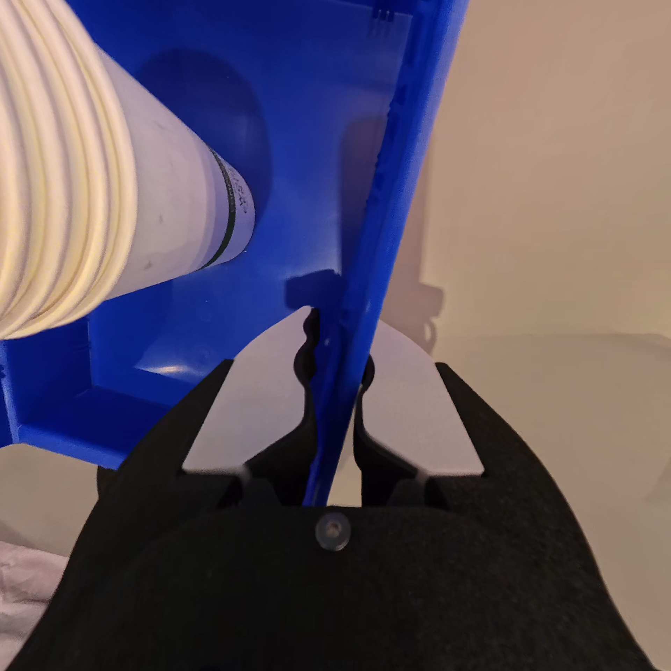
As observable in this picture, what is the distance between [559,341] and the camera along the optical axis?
0.568ft

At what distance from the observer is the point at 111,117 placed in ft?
0.198

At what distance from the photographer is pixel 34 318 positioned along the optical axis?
0.073 metres

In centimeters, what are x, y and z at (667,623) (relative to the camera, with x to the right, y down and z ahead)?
(30.7, 26.7, 26.1)

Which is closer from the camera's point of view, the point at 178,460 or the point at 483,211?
the point at 178,460

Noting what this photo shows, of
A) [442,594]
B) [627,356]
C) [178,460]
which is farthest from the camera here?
[627,356]

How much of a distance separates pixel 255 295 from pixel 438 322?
0.394 feet

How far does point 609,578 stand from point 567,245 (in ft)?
0.902

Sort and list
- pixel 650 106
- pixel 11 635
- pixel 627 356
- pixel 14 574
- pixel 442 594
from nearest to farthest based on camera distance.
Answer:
pixel 442 594
pixel 650 106
pixel 627 356
pixel 11 635
pixel 14 574

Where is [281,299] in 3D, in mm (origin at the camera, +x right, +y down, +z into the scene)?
(-36, -24, 185)

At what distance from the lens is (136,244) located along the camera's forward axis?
7.7 cm

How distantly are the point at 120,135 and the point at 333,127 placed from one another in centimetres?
12.0

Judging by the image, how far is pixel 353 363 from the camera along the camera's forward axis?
0.092 m

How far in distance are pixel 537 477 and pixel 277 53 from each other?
8.10 inches

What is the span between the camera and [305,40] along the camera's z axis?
0.139 metres

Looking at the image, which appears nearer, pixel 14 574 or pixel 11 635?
pixel 11 635

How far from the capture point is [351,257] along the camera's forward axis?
0.171 metres

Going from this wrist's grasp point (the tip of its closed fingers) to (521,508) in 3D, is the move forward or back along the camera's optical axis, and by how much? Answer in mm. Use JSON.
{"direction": "back", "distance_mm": 87}

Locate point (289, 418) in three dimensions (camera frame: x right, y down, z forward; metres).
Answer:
(-0.012, 0.022, 0.073)

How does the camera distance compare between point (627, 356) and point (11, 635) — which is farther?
point (11, 635)

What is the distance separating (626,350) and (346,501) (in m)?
0.222

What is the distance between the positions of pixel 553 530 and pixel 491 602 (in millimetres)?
22

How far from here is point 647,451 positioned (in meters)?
0.187

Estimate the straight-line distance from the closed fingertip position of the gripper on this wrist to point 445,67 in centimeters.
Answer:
9.7

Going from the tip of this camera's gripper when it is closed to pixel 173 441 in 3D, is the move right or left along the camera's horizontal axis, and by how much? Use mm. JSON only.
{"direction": "left", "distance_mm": 38}

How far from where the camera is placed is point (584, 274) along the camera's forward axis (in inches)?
6.31

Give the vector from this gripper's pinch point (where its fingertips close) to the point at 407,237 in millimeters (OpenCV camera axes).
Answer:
(43, -48, 23)
